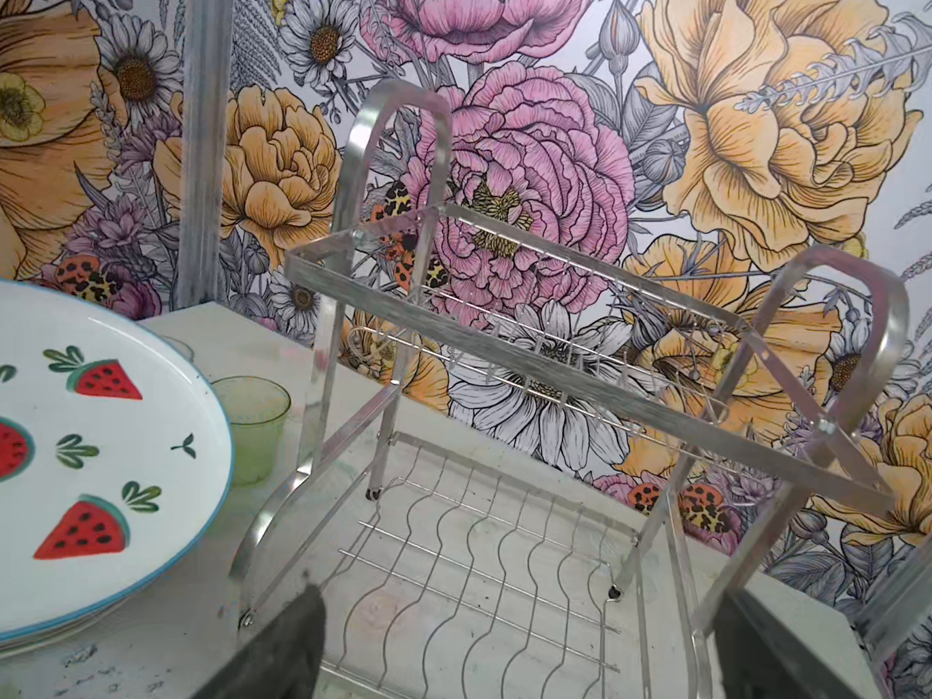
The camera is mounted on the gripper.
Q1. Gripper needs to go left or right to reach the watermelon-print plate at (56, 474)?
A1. Left.

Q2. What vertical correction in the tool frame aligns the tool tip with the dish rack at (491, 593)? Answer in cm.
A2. Down 34.6 cm.

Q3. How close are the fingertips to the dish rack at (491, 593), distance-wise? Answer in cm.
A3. About 44.0 cm.

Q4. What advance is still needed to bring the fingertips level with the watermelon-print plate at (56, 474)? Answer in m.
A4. About 0.127 m.

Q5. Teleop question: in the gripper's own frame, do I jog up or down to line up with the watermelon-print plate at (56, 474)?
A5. Down.

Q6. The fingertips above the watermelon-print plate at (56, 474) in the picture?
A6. No.

